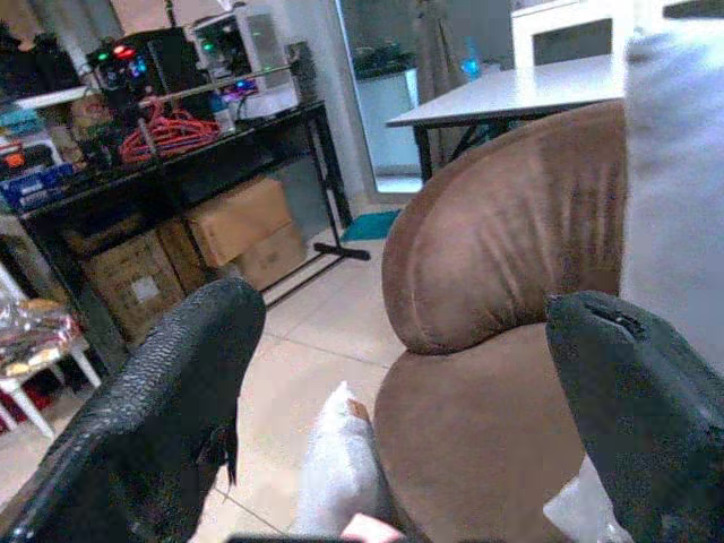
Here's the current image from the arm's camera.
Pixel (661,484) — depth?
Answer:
6.8 cm
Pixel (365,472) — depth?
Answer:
69.6 cm
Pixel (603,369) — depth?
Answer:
8.0 cm
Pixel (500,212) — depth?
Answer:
82.6 cm
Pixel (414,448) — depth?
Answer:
68.1 cm
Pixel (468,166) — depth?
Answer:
85.7 cm
